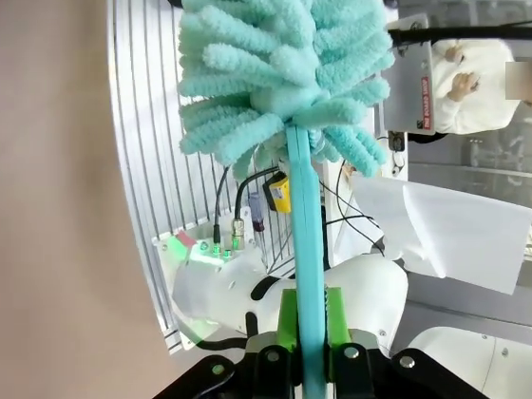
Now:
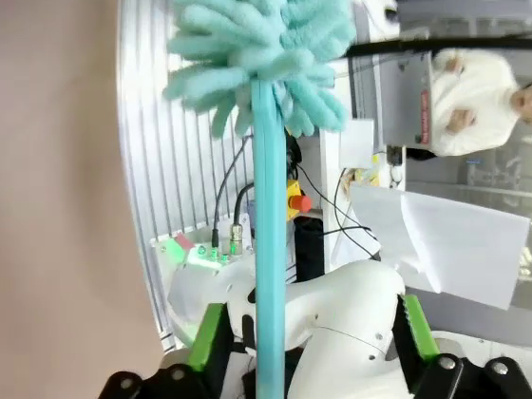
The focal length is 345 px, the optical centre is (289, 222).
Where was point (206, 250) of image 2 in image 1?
[208, 246]
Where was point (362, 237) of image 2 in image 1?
[365, 225]
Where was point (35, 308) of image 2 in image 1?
[40, 319]
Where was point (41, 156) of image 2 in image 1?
[35, 168]
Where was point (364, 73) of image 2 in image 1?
hidden
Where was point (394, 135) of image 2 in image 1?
[396, 120]
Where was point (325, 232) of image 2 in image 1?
[328, 221]
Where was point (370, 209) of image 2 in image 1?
[373, 199]
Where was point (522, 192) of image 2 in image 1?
[526, 173]
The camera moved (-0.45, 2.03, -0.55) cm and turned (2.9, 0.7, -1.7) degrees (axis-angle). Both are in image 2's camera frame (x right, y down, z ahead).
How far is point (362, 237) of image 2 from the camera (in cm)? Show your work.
Match in image 1: (365, 225)
Lens distortion: small
Corrected for the turn = (365, 225) rotated by (-2.9, -0.7, 1.7) degrees = (360, 245)
Disparity in y = 245 − 237 = 8 px, too small to triangulate
Depth by eye ≈ 96.0 cm
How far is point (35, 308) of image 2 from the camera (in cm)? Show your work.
Match in image 1: (40, 319)
Lens distortion: too large to triangulate
Depth by eye ≈ 30.1 cm
